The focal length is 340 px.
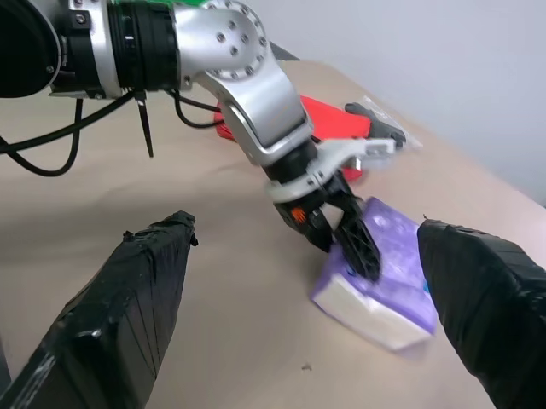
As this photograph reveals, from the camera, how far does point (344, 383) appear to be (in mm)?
250

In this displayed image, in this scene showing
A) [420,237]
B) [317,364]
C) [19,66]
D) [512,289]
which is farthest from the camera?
[317,364]

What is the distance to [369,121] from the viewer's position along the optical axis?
23.58 inches

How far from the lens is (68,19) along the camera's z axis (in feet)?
0.59

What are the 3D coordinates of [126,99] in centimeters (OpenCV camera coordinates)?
(-9.5, -7.1, 22.4)

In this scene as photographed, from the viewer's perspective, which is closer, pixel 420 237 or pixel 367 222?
pixel 420 237

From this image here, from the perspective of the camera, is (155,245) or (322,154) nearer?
(155,245)

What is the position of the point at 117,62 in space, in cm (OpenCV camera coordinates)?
(-9.0, -8.4, 19.8)

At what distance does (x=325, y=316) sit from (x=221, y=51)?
22.3 cm

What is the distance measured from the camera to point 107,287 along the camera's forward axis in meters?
0.06

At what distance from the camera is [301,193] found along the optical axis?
25.5cm

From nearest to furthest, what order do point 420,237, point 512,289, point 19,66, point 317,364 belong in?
point 512,289 → point 420,237 → point 19,66 → point 317,364

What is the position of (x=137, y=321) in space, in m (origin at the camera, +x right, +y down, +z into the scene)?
(-0.025, 0.022, 0.063)

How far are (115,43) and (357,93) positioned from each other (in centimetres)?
70.2

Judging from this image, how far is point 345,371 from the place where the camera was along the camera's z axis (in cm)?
25.8

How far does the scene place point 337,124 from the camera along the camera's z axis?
558 millimetres

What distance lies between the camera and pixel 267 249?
32.4cm

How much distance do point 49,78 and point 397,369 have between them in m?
0.32

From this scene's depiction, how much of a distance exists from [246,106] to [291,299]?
0.17 meters

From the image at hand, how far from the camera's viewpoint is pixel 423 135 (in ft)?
2.31

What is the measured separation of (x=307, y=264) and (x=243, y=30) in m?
0.21

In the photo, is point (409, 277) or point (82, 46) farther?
point (409, 277)

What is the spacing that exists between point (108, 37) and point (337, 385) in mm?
277
